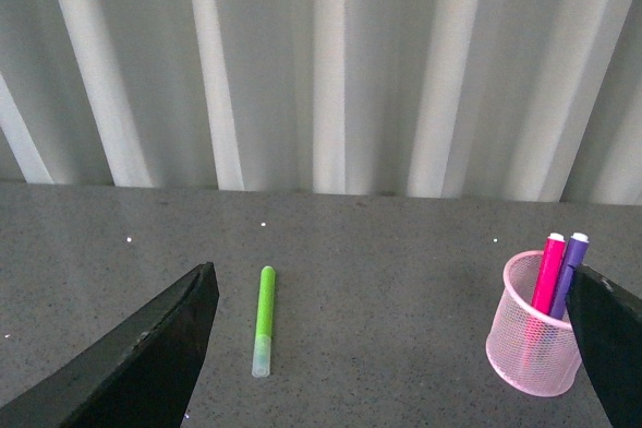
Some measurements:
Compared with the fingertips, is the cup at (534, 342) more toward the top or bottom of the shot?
bottom
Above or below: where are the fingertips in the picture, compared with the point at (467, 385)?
above
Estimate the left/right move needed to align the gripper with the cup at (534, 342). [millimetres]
144mm to the right
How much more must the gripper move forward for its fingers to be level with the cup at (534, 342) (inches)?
6.7in
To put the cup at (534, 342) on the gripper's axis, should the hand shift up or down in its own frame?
down
